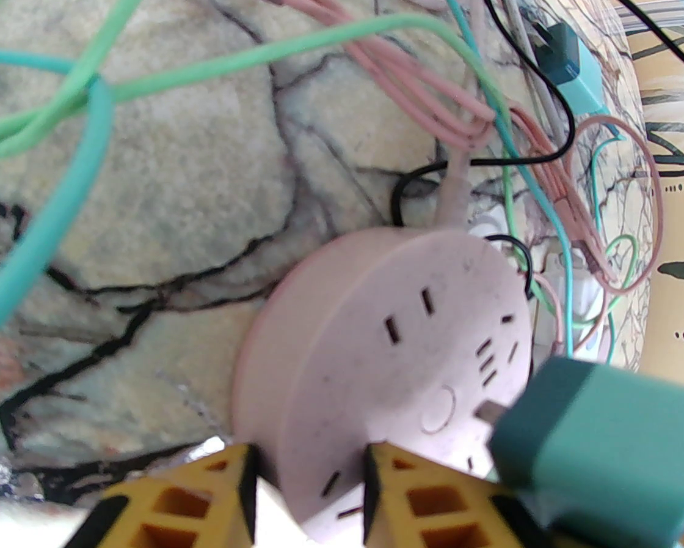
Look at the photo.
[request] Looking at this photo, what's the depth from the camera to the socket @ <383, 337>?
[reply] about 9.0 centimetres
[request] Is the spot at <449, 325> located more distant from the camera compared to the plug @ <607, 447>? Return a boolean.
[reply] true
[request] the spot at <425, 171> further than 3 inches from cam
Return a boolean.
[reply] true
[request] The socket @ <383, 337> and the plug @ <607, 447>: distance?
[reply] about 5.5 centimetres
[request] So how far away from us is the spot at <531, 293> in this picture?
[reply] about 19.4 centimetres
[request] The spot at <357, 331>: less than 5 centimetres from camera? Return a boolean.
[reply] false
